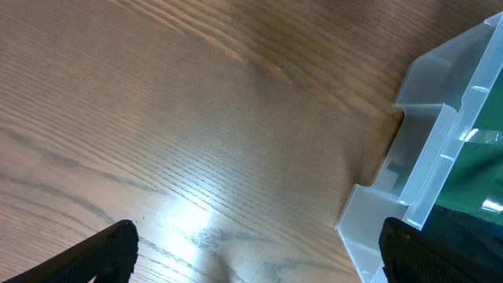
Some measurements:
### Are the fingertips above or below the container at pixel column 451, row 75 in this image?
The fingertips appear below the container at pixel column 451, row 75 in the image.

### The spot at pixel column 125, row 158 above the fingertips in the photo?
Yes.

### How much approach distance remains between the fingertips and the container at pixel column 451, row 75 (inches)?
Around 6.6 in forward.

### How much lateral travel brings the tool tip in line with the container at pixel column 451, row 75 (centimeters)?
Should be 18.5 cm right.

